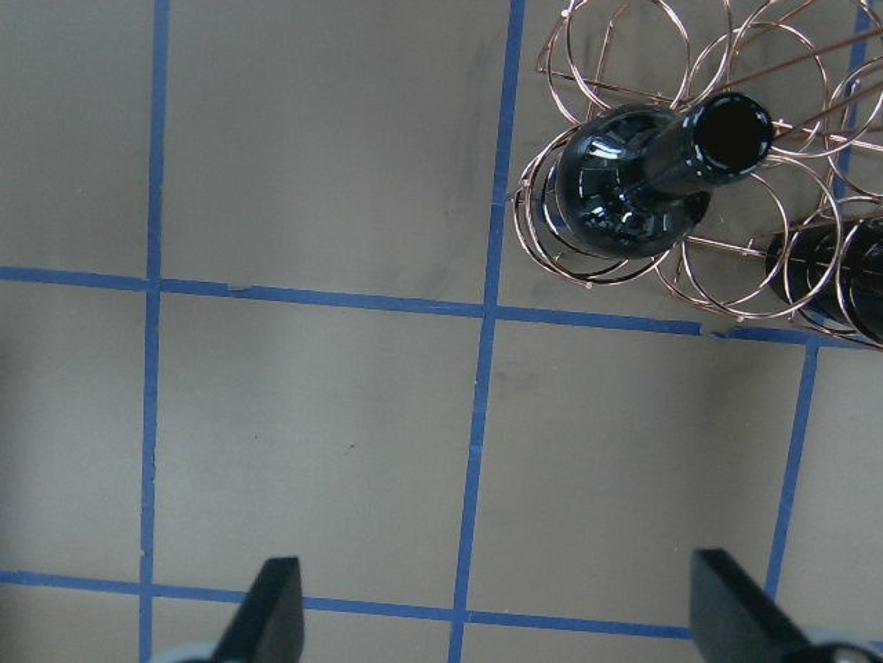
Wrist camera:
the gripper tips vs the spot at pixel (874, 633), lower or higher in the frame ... higher
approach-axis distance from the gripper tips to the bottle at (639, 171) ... 10.8 cm
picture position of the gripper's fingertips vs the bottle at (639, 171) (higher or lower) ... lower
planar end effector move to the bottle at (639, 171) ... 6.6 cm to the right, then 11.4 cm up
